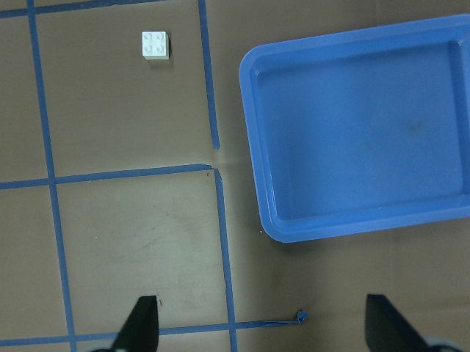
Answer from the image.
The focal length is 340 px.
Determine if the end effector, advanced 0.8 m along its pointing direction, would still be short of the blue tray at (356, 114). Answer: No
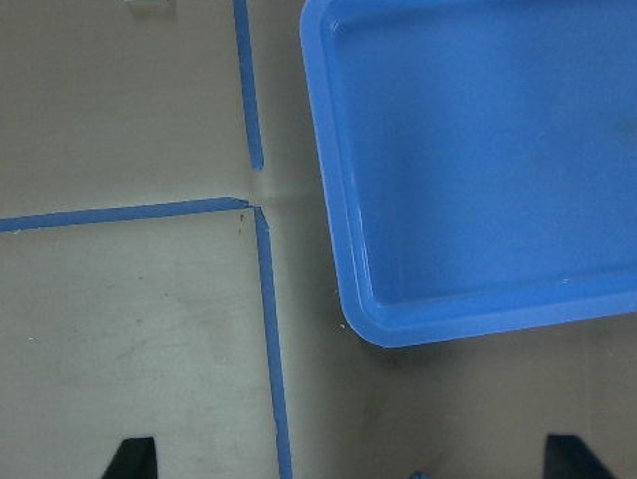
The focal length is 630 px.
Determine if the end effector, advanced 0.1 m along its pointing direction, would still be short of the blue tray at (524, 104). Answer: Yes
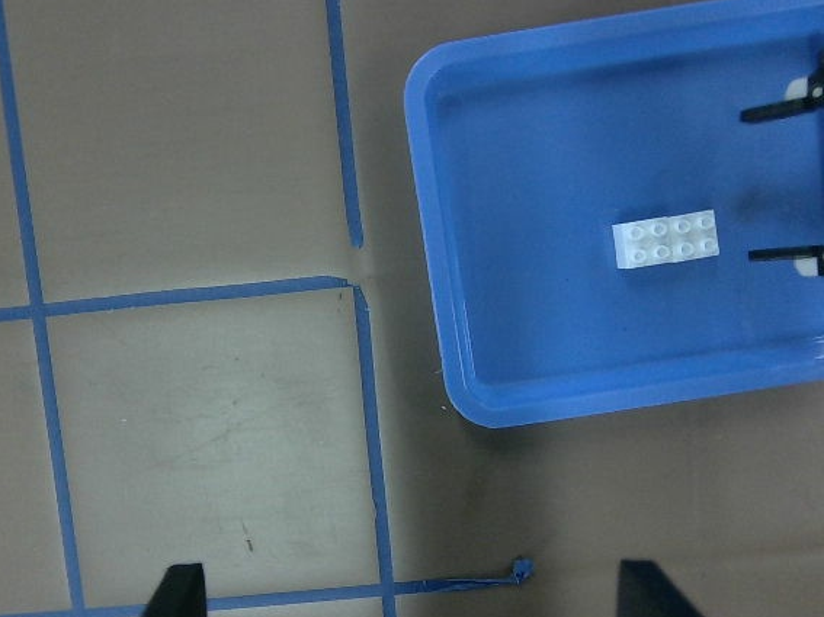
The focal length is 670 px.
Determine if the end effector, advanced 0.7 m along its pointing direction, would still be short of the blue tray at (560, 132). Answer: No
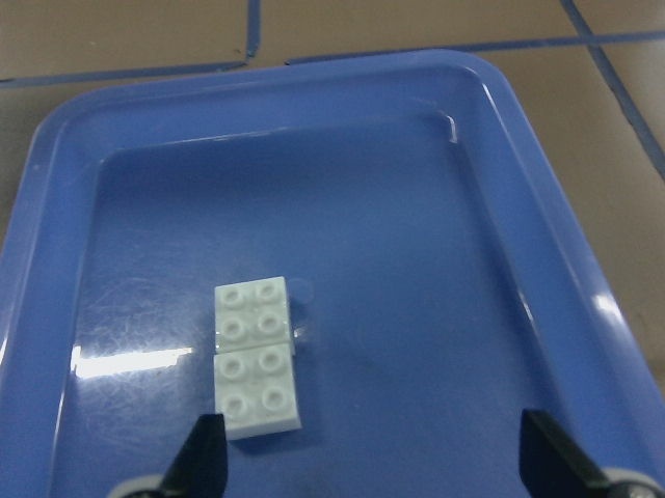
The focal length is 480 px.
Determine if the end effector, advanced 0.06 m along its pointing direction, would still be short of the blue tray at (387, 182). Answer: Yes
